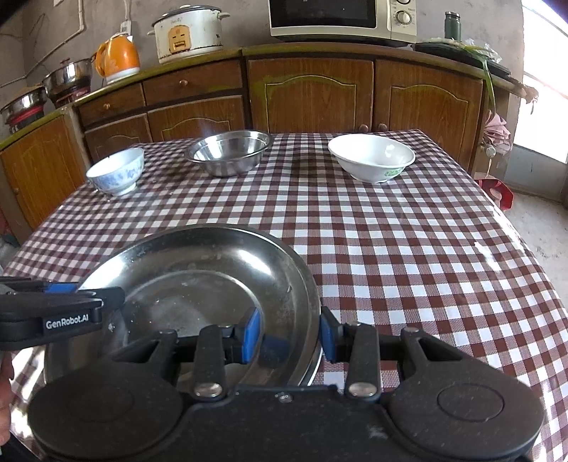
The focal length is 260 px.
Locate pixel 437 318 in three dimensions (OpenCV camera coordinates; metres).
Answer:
(0.141, 0.065, 0.210)

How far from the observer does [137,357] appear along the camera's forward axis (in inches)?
2.85

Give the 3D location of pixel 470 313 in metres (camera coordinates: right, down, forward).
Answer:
(0.183, 0.064, 0.207)

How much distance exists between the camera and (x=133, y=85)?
0.689 m

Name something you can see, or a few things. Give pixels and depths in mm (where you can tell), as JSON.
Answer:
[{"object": "rice cooker", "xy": [189, 32], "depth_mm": 651}, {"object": "microwave", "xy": [341, 18]}]

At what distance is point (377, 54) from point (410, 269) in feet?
2.156

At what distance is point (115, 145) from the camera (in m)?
0.845

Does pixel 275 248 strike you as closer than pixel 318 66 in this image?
Yes

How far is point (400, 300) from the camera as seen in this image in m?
0.231

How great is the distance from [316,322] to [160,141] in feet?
3.128

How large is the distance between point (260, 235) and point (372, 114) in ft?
2.262

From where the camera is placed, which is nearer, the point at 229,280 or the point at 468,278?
the point at 229,280

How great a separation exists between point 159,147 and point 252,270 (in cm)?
65.0

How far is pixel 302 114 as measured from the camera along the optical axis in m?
0.722

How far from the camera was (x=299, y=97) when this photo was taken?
0.688 m

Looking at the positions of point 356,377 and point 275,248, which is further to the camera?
point 275,248

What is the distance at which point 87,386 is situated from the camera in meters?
0.047

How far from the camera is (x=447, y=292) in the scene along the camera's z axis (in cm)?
23.1
